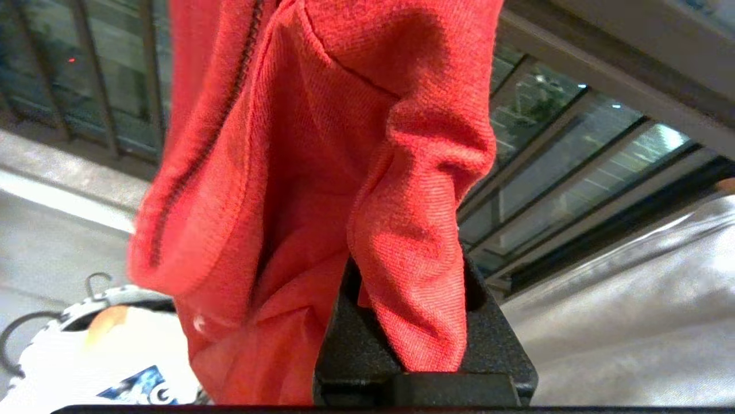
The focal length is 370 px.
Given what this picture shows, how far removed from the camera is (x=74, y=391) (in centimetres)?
72.0

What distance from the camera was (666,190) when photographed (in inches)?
29.23

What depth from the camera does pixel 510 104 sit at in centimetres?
66.9

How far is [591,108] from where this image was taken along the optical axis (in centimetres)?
64.3

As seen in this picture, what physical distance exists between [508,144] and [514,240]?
401 millimetres

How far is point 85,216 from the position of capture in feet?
3.555

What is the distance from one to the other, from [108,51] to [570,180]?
3.279 ft

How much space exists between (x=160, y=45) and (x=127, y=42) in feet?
0.231

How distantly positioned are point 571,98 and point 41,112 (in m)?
1.228

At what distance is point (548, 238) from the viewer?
3.328 feet

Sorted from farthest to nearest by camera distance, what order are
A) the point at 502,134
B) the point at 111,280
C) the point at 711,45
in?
the point at 111,280 → the point at 502,134 → the point at 711,45

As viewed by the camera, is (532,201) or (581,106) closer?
(581,106)

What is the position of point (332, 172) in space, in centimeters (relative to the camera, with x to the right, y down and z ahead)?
(-1.1, -1.0, 10.9)

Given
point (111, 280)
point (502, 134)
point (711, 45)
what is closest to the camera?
point (711, 45)

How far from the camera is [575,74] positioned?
558 millimetres

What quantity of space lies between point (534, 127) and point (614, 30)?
206mm

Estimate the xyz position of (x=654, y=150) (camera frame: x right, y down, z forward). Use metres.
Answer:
(0.532, -0.104, 0.693)

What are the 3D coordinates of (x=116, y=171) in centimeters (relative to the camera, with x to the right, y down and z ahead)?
(-69.1, -9.5, 100.9)

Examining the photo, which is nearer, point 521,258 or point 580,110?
point 580,110

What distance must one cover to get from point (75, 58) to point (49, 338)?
0.587 meters

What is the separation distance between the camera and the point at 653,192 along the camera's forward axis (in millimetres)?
765

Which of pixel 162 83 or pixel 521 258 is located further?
pixel 521 258

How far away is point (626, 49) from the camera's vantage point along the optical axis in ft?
1.772
